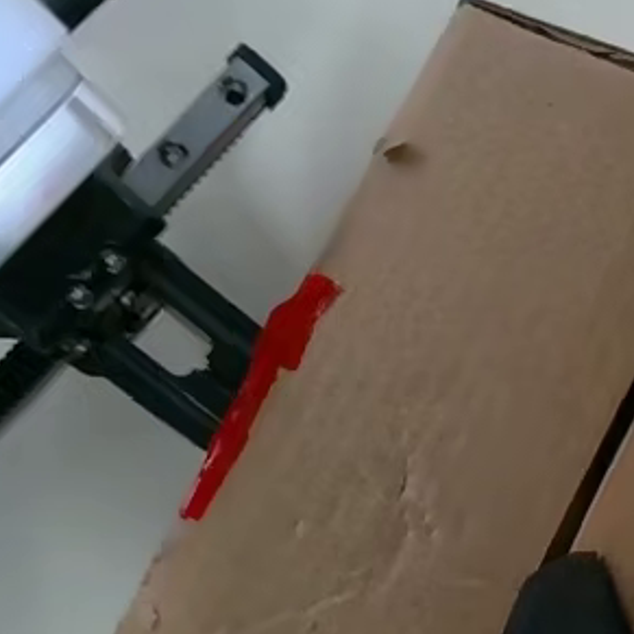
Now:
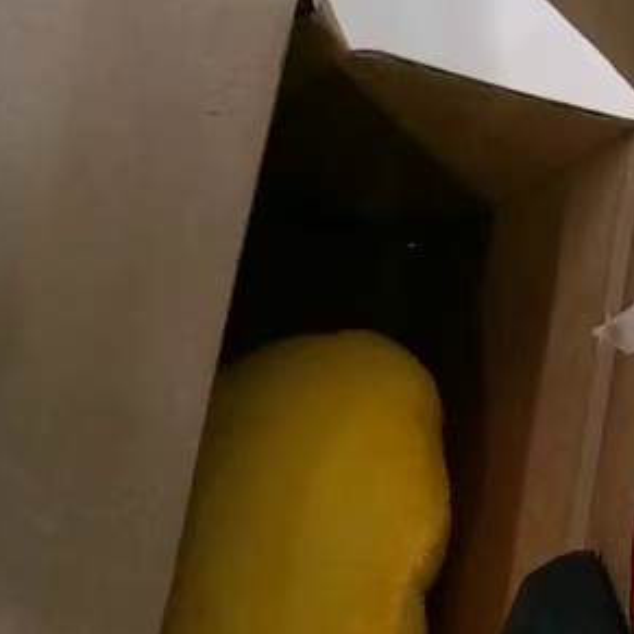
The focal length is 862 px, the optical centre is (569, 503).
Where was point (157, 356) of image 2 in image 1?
[538, 491]
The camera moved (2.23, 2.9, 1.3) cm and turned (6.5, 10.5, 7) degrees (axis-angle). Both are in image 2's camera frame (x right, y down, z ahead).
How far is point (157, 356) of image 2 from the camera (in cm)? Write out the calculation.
Same point in image 1: (538, 491)
Lens distortion: small
With the camera's turn undone = (538, 491) rotated by (-6.5, -10.5, -7) degrees = (381, 604)
Shift in y = 604 - 356 = 248 px
Pixels from centre = 604 - 503 = 101 px
Depth = (focal length * move down - pixels from centre * move ahead) / shift = (862 * 2.9 - 101 * 1.3) / 248 = (2499.8 - 131.3) / 248 = 2368.5 / 248 = 9.6 cm
